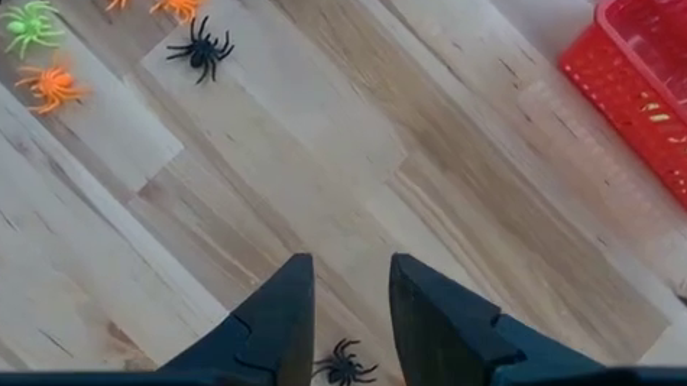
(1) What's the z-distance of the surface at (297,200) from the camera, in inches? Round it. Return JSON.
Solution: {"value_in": 10}
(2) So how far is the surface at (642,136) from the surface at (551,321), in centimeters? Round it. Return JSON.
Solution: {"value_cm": 11}
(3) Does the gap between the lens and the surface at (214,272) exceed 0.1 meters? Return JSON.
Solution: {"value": true}
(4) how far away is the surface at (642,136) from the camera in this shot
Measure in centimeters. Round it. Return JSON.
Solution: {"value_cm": 26}
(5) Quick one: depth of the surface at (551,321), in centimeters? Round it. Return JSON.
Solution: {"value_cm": 26}
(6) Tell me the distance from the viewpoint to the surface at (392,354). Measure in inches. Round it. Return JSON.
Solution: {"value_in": 10}
